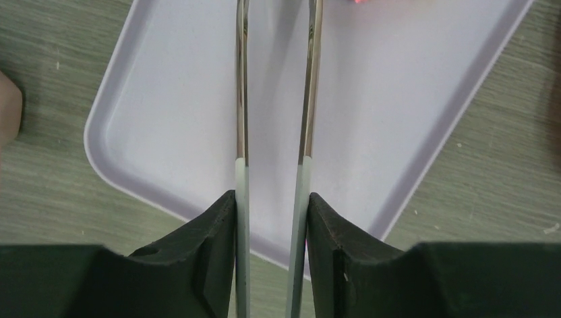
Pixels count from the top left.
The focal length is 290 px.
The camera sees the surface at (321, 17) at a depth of 194 mm.
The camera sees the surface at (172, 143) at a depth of 207 mm.
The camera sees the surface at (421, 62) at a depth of 200 mm.
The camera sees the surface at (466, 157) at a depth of 214 mm.
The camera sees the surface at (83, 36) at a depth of 196 mm.
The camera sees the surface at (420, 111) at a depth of 206 mm.
